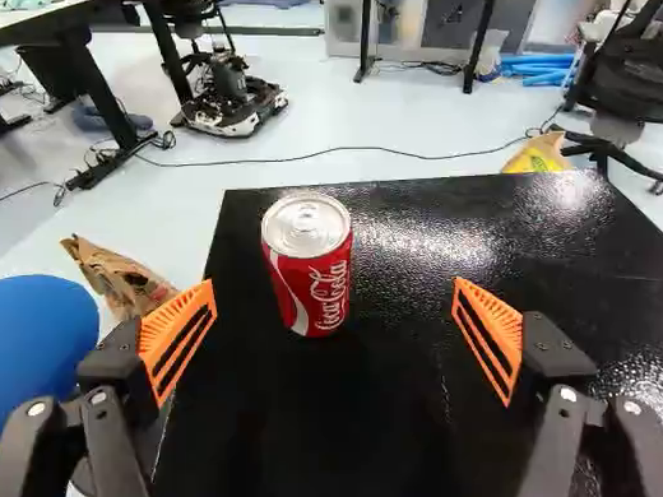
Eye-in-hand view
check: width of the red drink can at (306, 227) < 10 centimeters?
Yes.
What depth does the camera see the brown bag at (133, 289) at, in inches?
34.3 inches.
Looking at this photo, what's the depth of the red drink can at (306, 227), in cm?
19.0 centimeters.
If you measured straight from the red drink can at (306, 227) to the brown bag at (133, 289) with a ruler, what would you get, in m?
0.898 meters.
